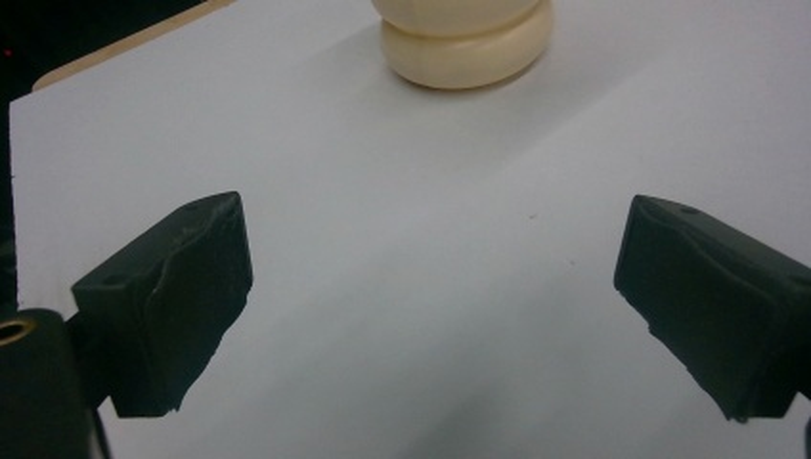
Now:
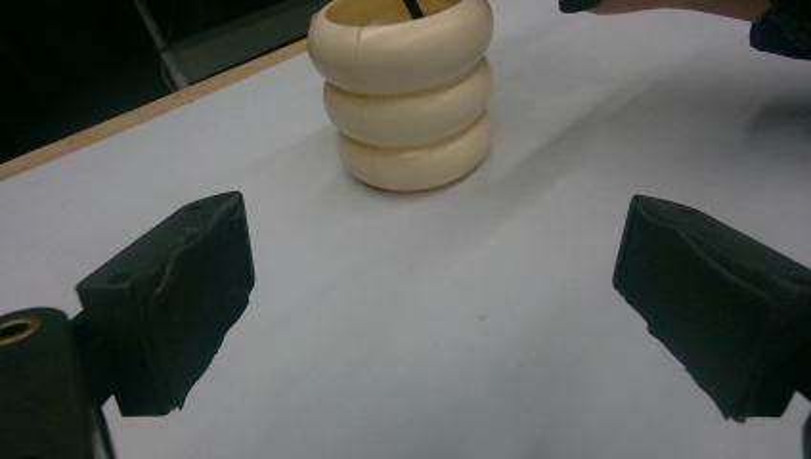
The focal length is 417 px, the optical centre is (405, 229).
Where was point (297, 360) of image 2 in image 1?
[338, 255]
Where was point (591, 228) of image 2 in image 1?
[662, 130]
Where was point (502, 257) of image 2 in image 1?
[556, 158]
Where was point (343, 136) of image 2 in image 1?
[387, 25]
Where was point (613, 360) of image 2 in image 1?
hidden
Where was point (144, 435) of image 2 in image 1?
hidden
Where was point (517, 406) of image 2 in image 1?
[566, 306]
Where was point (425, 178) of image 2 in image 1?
[475, 74]
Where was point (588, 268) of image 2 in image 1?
[654, 172]
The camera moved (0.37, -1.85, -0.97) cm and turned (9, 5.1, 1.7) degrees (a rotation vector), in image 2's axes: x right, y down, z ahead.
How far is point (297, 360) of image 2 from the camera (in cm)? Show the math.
Match in image 1: (338, 255)
Lens distortion: small
Without the rotation = (338, 255) rotated by (-9, -5.1, -1.7) degrees = (299, 326)
Shift in y = 326 - 360 = -34 px
Pixels from centre = 326 - 229 = 97 px
Depth = (focal length * move down - pixels from centre * move ahead) / shift = (417 * (-1.85) - 97 * (-0.97)) / (-34) = (-771.45 - (-94.09)) / (-34) = -677.36 / (-34) = 19.9 cm
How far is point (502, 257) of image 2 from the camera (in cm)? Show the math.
Match in image 1: (556, 158)
Lens distortion: small
Without the rotation = (556, 158) rotated by (-9, -5.1, -1.7) degrees = (512, 222)
Shift in y = 222 - 257 = -35 px
Pixels from centre = 222 - 229 = -7 px
Depth = (focal length * move down - pixels from centre * move ahead) / shift = (417 * (-1.85) - (-7) * (-0.97)) / (-35) = (-771.45 - 6.79) / (-35) = -778.24 / (-35) = 22.2 cm
